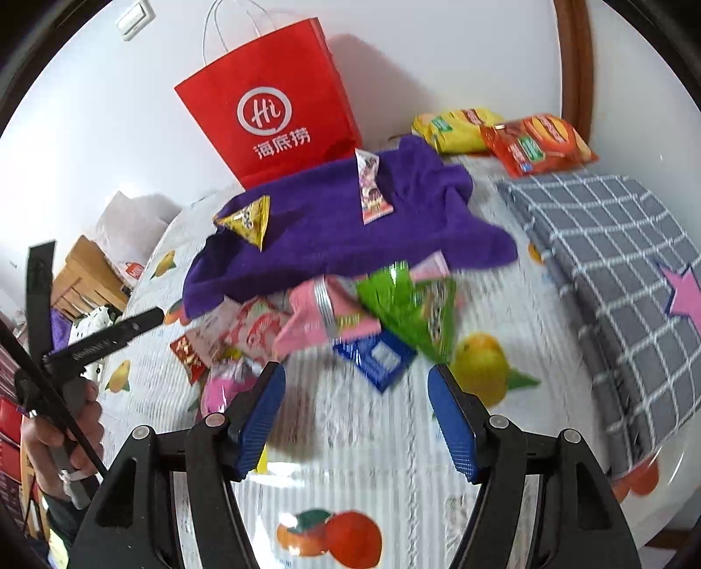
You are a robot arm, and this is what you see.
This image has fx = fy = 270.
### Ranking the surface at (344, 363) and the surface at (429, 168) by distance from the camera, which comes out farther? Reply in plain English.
The surface at (429, 168) is the more distant one.

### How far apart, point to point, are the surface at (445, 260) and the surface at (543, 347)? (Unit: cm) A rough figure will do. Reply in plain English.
12cm

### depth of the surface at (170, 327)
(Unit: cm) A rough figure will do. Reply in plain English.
32cm or so.

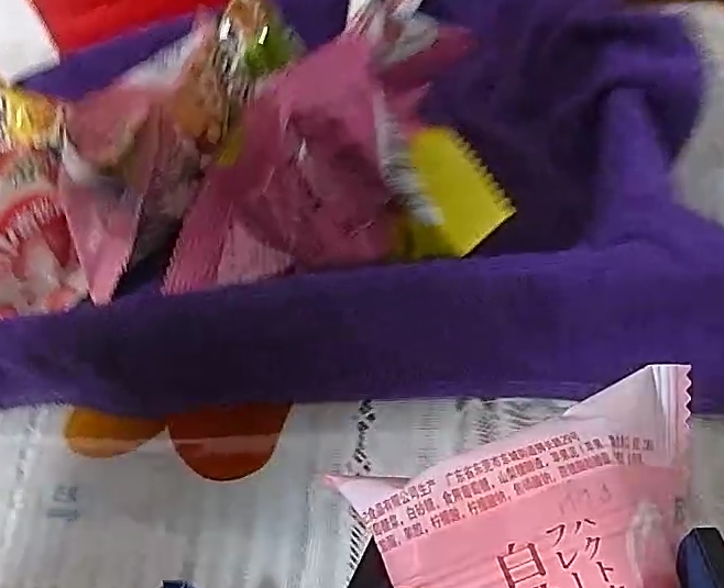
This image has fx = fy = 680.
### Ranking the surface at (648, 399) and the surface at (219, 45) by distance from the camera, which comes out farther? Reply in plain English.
The surface at (219, 45) is the more distant one.

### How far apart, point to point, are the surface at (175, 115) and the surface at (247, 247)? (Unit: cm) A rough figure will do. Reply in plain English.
6cm

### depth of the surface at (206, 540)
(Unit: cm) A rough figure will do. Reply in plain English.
17cm or so.

